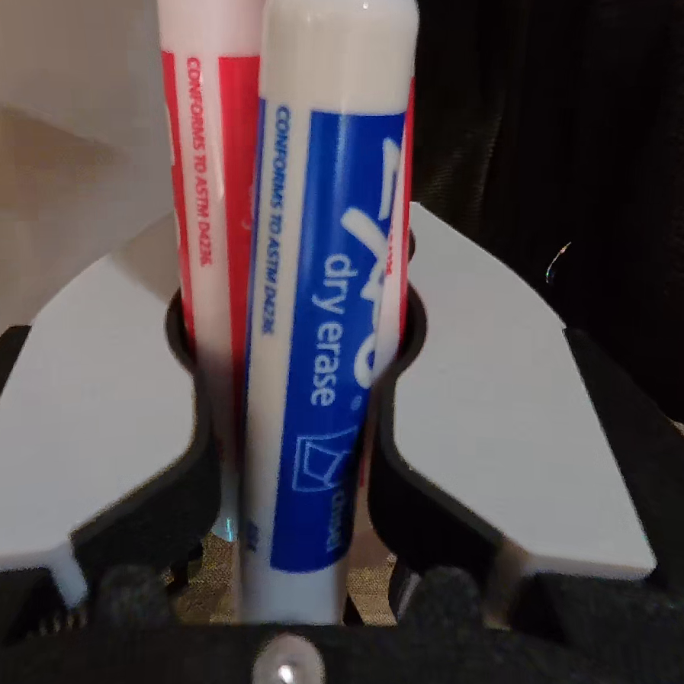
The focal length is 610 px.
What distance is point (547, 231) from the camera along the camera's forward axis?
0.315 meters

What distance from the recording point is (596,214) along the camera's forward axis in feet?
0.958

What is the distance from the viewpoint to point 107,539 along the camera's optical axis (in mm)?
67

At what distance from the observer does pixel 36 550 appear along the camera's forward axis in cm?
6.4

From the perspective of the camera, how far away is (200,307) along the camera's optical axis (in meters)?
0.088

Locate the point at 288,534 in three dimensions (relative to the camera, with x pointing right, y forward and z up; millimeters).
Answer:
(-8, 92, -26)

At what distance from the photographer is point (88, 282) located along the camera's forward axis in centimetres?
9.9

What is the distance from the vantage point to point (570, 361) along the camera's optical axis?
9.1 centimetres

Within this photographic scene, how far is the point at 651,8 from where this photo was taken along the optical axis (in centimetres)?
22.9

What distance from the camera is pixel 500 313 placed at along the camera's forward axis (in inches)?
3.86
